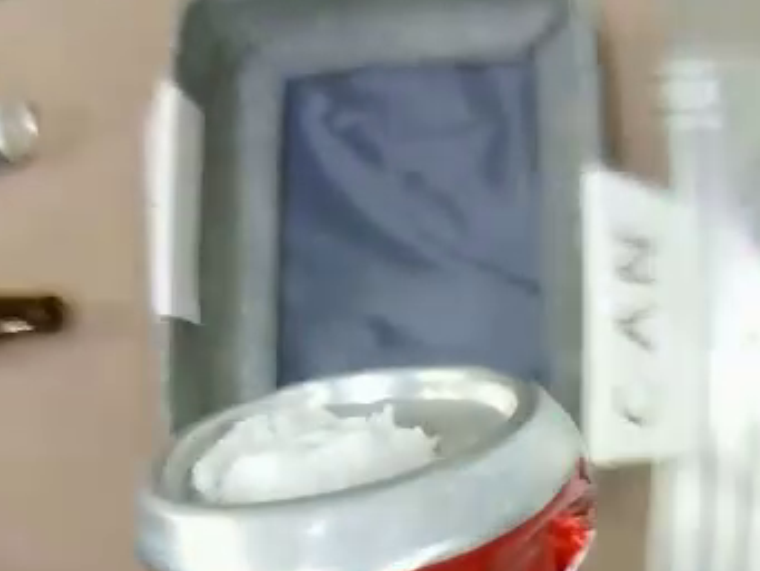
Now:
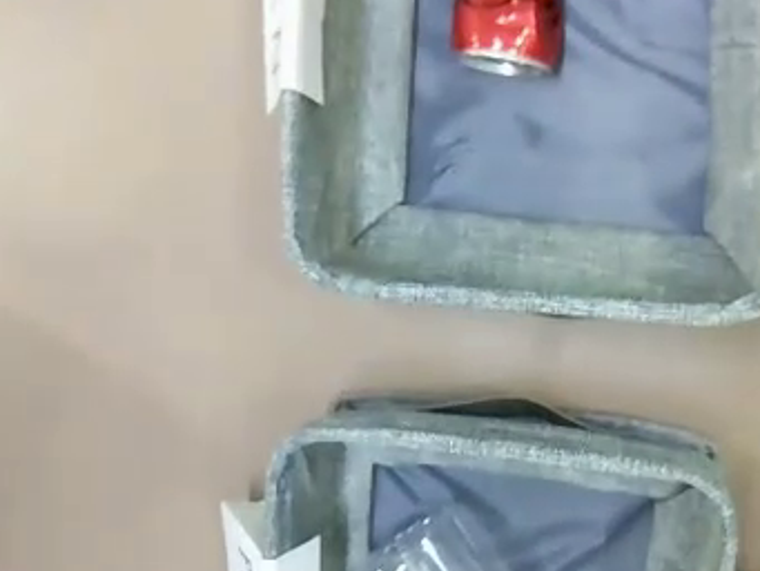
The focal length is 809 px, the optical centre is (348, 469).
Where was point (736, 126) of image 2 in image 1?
[567, 316]
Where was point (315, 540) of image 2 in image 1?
out of view
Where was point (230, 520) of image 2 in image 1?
out of view
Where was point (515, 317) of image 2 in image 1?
hidden
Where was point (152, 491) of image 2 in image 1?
out of view
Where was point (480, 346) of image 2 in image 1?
hidden
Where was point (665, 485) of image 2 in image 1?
out of view
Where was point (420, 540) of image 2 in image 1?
out of view
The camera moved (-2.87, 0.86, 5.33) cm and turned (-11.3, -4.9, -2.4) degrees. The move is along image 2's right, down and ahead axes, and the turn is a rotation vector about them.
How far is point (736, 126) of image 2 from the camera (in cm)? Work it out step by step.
Match in image 1: (567, 316)
Lens distortion: too large to triangulate
Depth ≈ 34.3 cm
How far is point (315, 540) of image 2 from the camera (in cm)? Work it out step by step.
Match in image 1: out of view, so can't triangulate
Depth ≈ 43.3 cm
